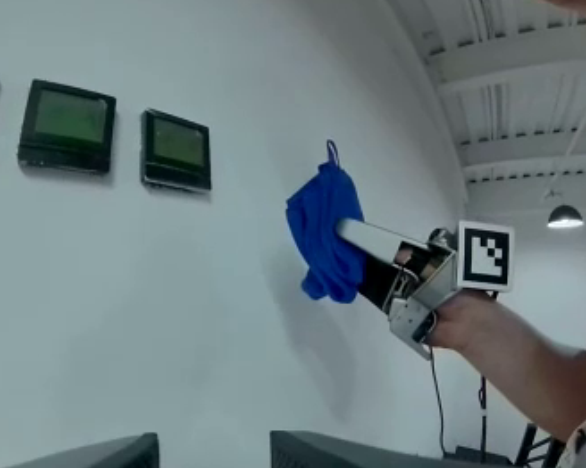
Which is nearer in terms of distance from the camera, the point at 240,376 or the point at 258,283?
the point at 240,376

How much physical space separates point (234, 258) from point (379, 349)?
19.77 inches

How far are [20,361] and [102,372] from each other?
3.04 inches

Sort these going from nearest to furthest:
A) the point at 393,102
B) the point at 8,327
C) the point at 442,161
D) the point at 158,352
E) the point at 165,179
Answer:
1. the point at 8,327
2. the point at 158,352
3. the point at 165,179
4. the point at 393,102
5. the point at 442,161

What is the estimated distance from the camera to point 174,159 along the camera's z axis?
11.28 inches

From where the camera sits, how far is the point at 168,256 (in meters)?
0.266

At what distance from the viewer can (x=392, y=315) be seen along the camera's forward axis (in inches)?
11.71

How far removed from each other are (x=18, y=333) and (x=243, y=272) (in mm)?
265

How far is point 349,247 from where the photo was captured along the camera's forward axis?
1.054 feet

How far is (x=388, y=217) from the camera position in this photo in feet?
2.525

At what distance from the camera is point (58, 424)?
5.38 inches

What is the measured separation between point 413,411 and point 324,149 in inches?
35.90

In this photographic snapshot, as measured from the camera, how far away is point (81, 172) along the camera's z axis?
20.7 cm

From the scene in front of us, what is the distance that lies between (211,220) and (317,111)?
14.54 inches

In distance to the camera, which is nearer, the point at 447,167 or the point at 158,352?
the point at 158,352

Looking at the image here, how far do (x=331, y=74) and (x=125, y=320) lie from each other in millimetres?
693

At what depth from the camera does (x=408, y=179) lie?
0.987 metres

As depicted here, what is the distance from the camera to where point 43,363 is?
0.474ft

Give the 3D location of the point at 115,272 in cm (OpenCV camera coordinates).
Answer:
(-16.6, 3.0, 21.7)

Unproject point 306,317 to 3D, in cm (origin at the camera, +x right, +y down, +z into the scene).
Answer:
(2.5, 13.3, 43.3)

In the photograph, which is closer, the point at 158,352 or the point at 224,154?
the point at 158,352

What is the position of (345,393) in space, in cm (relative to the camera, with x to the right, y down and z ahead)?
(12.5, 32.0, 50.7)

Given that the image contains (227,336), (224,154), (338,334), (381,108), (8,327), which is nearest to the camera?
(8,327)
